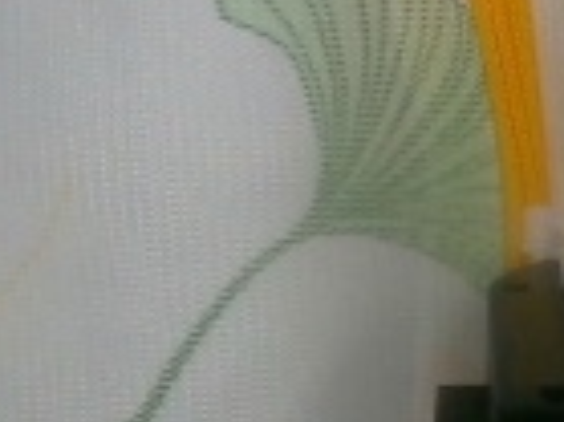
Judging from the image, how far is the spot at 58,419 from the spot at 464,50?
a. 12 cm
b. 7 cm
b. 7 cm
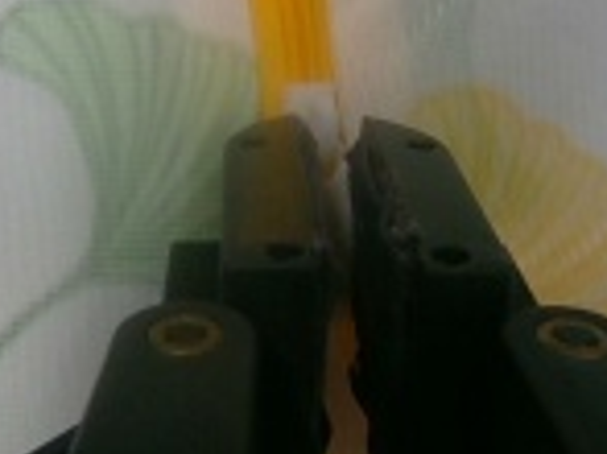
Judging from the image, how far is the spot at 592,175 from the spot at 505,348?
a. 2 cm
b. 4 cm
b. 4 cm
